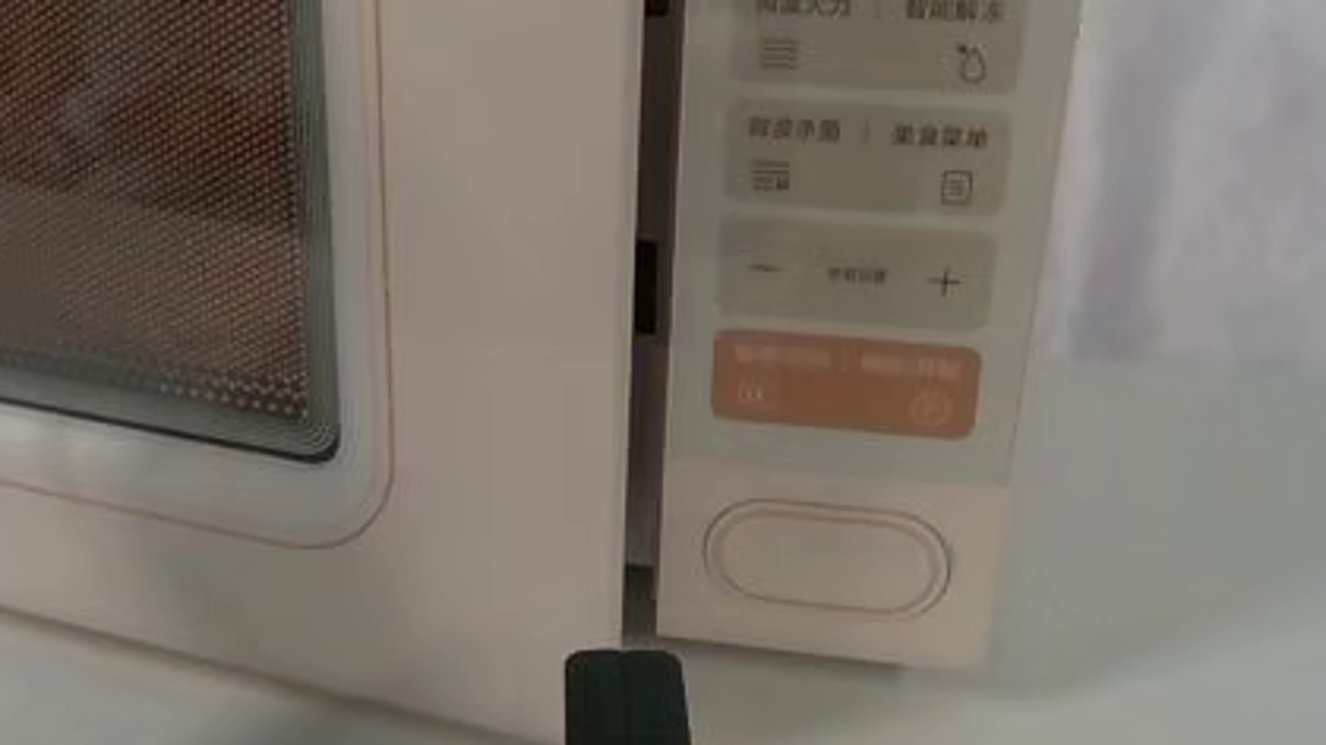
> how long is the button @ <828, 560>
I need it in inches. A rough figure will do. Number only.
2
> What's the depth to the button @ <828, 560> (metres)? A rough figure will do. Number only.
0.29
